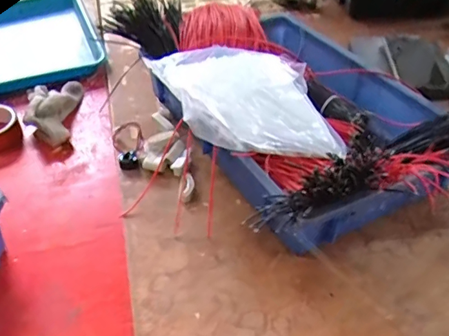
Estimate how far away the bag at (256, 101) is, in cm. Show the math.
Endpoints: (142, 57), (345, 152)
True size ≈ 29.2 cm
Size in the image = √((345 - 142)² + (152 - 57)²) = 224 px
Focal length ≈ 480 px
Depth = focal length × true size / size in the image = 480 × 29.2 / 224 = 62.6 cm
